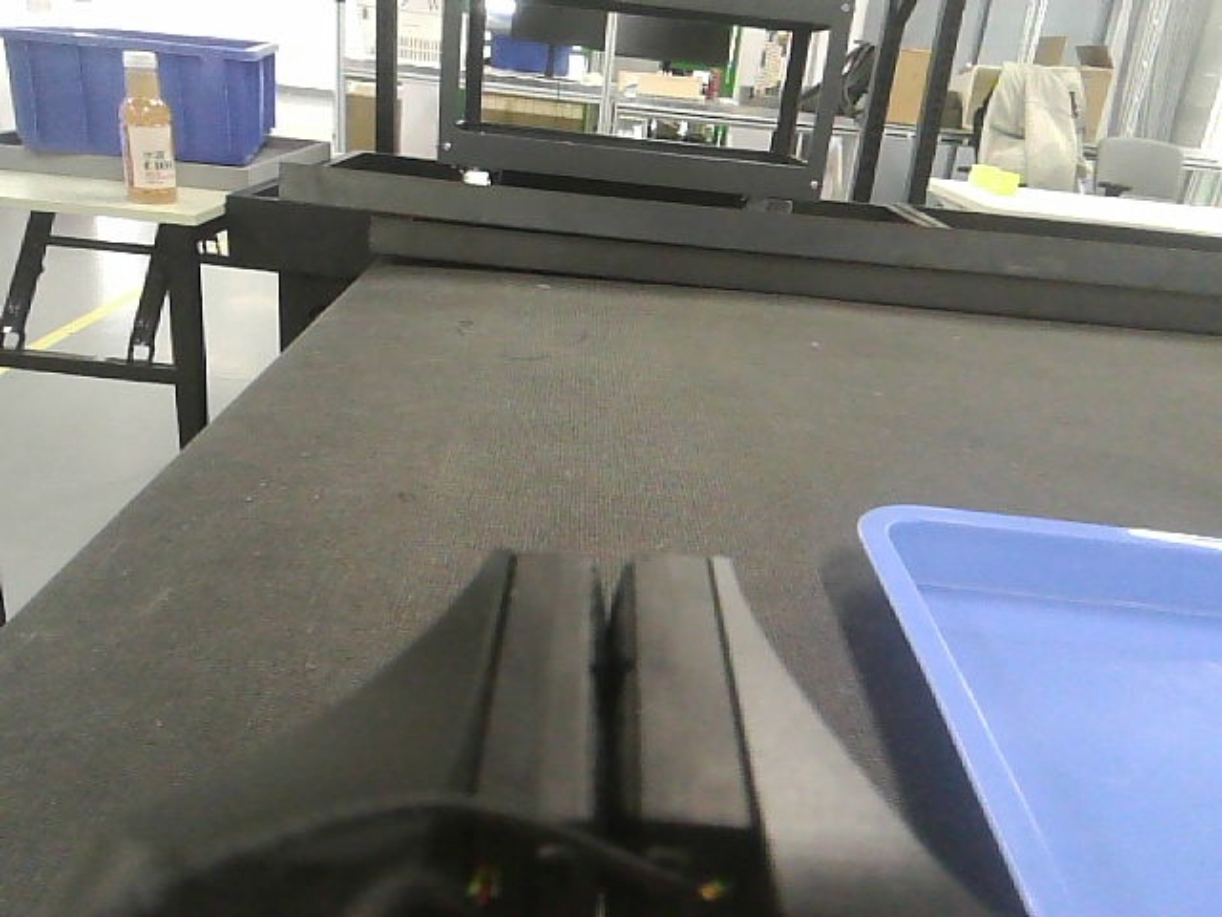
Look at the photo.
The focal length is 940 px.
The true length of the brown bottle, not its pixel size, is 189 mm.
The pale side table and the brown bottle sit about 108 mm from each other.
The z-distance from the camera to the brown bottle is 1157 mm.
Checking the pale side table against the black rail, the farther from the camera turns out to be the pale side table.
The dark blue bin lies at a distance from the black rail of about 797 mm.
